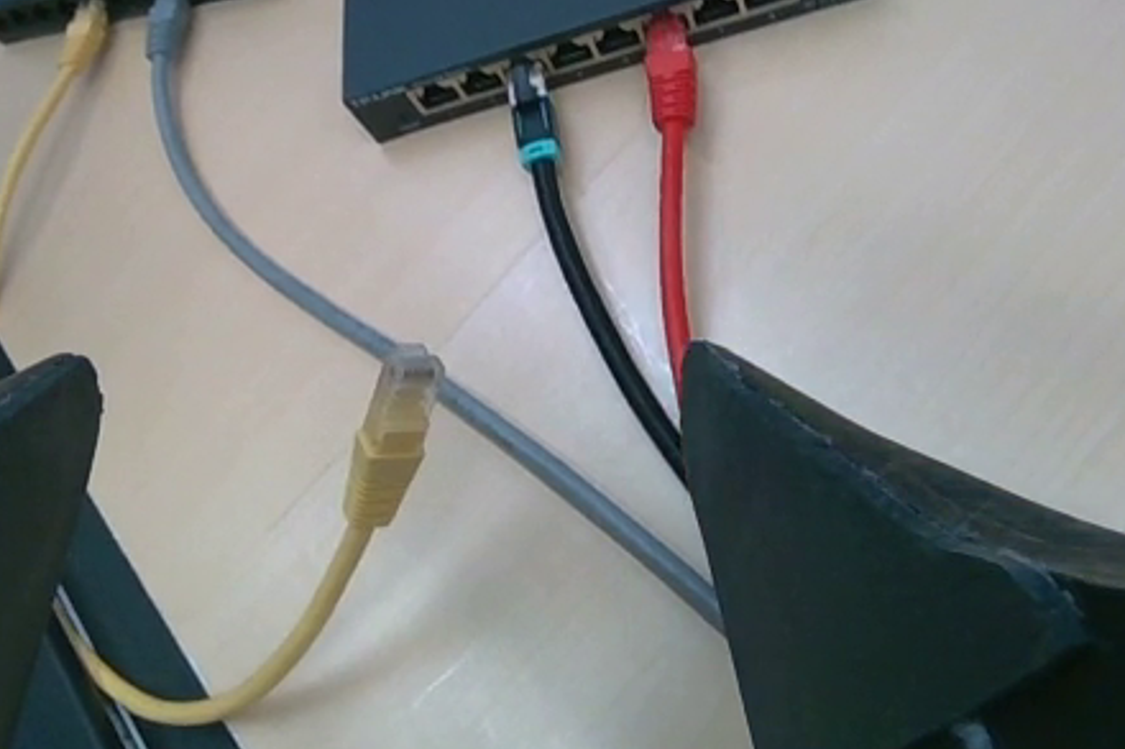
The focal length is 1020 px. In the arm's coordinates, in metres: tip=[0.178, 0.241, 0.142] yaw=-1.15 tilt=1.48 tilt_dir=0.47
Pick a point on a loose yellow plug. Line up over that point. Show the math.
Loose yellow plug: at (397, 423)
Spot straight below the gripper: (618, 577)
Error right in the image ≈ -0.024 m
Error up in the image ≈ 0.017 m
Image right, in the arm's axes = (cos(yaw), sin(yaw)) = (cos(-1.15), sin(-1.15)) = (0.408, -0.913)
Image up, in the arm's axes = (-sin(yaw), cos(yaw)) = (0.913, 0.408)
Move = error right × image right + error up × image up = -0.024 × (0.408, -0.913) + 0.017 × (0.913, 0.408) = (0.006, 0.029) m
New position = tip + move = (0.178, 0.241) + (0.006, 0.029) = (0.184, 0.270) m
Length of the move = √(0.006² + 0.029²) = 0.030 m
Already lined up (within 0.02 m)? 0.030 ≥ 0.02, so no
